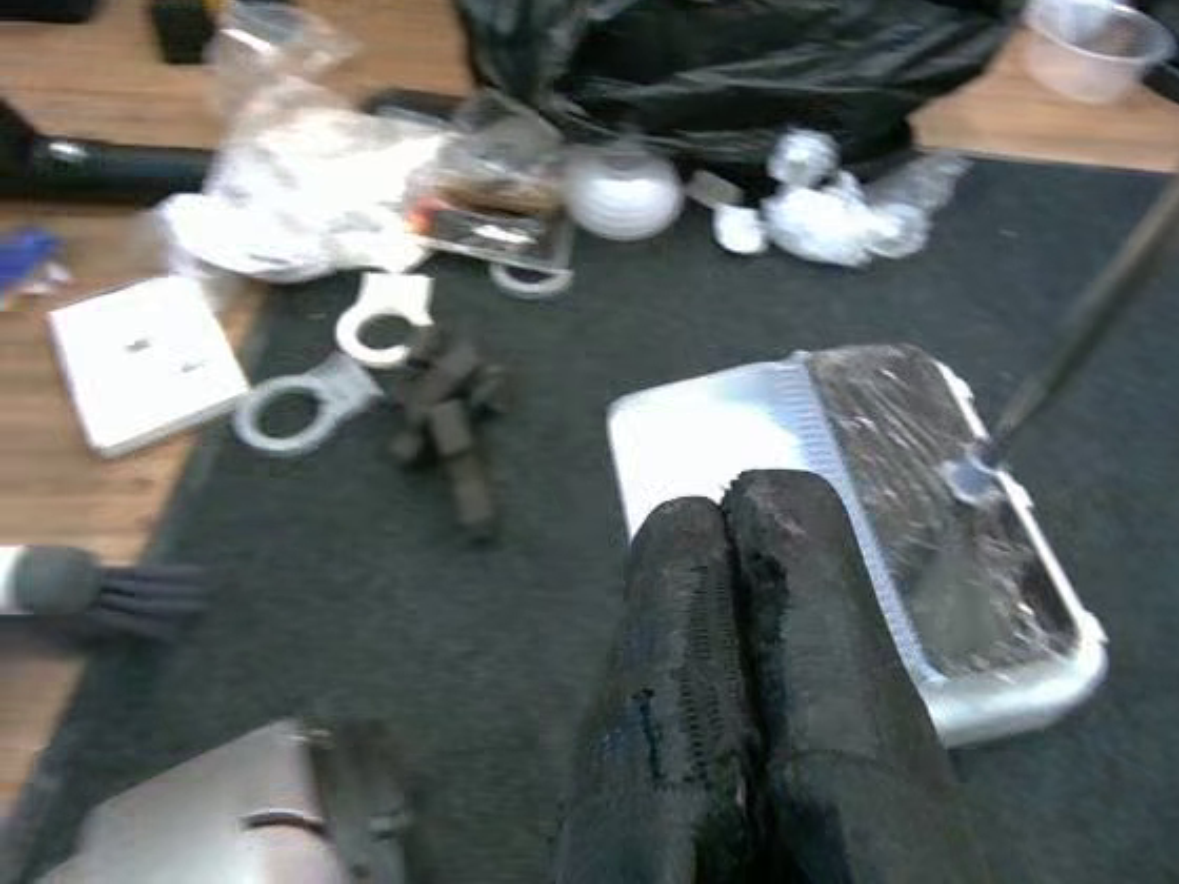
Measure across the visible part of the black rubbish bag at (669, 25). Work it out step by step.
True span ≈ 44.0 cm
Edge pixels: (466, 25), (1013, 25)
Span in pixels = 1013 − 466 = 547 px
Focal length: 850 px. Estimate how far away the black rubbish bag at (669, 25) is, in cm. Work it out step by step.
Depth = focal length × true span ÷ span in pixels = 850 × 44.0 ÷ 547 = 68.4 cm
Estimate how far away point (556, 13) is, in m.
0.618
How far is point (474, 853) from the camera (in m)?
0.421
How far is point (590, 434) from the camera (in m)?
0.585
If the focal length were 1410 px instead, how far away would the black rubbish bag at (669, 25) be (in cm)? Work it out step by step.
Depth = focal length × true span ÷ span in pixels = 1410 × 44.0 ÷ 547 = 113.4 cm
